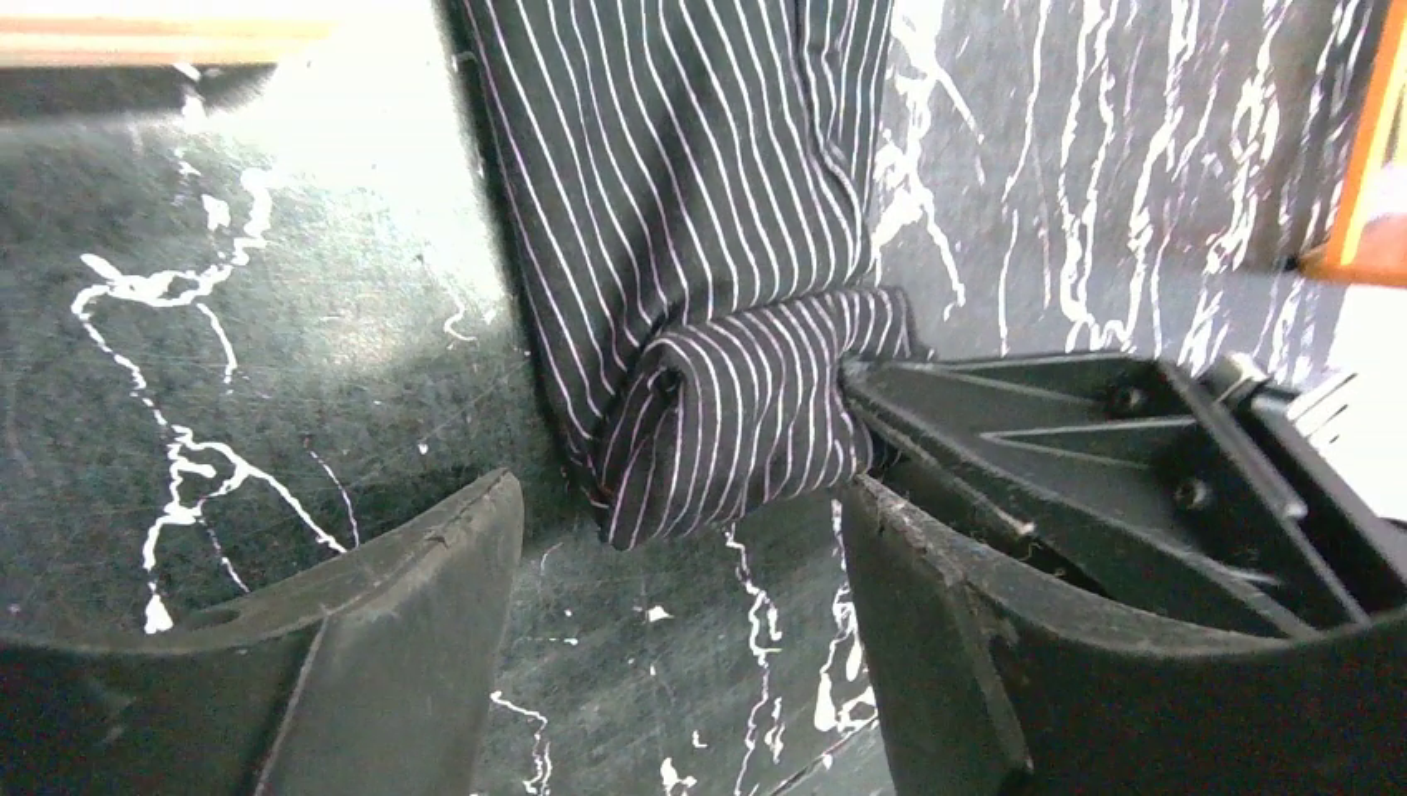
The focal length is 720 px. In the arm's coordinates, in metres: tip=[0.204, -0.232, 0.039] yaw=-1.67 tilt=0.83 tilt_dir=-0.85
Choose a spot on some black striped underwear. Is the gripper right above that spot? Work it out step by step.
Black striped underwear: at (686, 108)
Spot straight below the gripper: (679, 489)
Offset right in the picture: about 0.018 m
Offset up in the picture: about 0.076 m
Picture right, in the arm's axes = (cos(yaw), sin(yaw)) = (cos(-1.67), sin(-1.67)) = (-0.099, -0.995)
Picture up, in the arm's axes = (-sin(yaw), cos(yaw)) = (0.995, -0.099)
Move = offset right * picture right + offset up * picture up = 0.018 * (-0.099, -0.995) + 0.076 * (0.995, -0.099) = (0.074, -0.025) m
New position = tip + move = (0.204, -0.232) + (0.074, -0.025) = (0.278, -0.257) m
Length of the move = sqrt(0.074^2 + (-0.025)^2) = 0.078 m
Lined up (within 0.02 m)? 0.078 >= 0.02, so no
